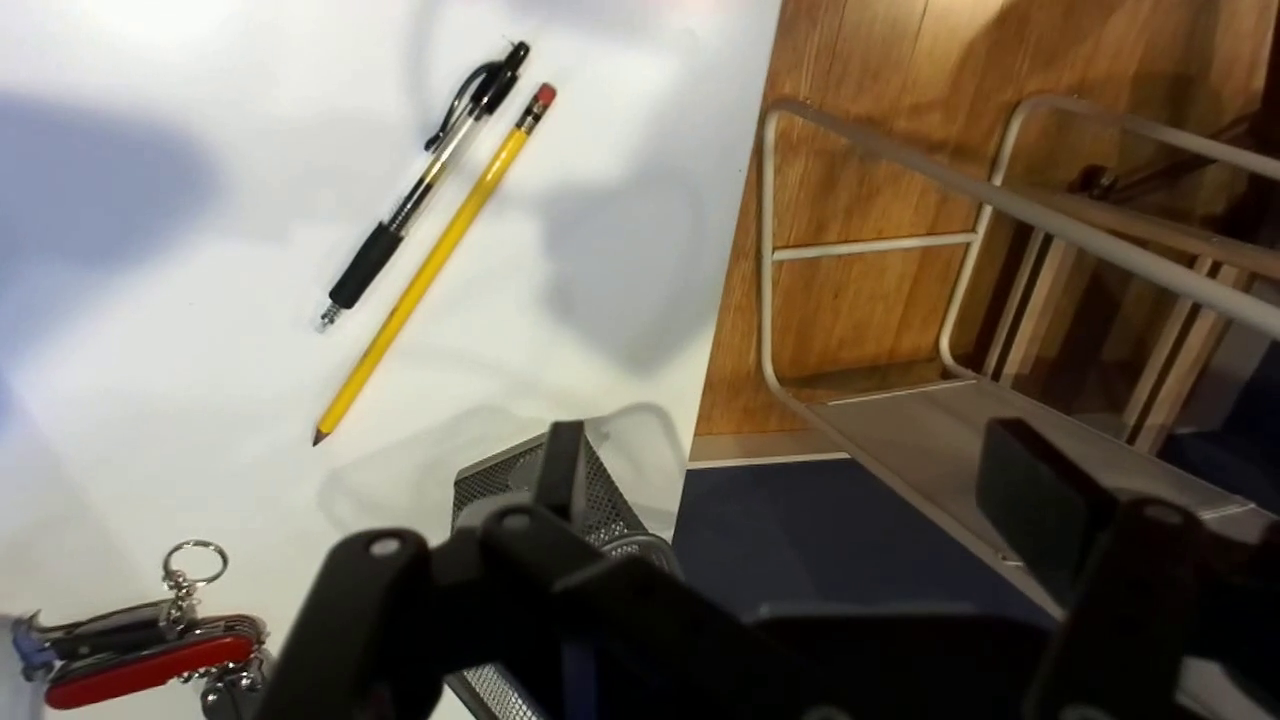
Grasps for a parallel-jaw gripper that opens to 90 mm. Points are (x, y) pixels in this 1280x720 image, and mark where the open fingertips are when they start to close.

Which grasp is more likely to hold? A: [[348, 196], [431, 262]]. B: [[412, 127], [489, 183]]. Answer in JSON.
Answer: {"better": "A", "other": "slips"}

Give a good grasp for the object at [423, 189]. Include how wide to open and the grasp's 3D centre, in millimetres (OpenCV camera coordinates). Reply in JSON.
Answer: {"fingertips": [[345, 214], [417, 265]], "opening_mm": 35, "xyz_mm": [-108, -50, 302]}

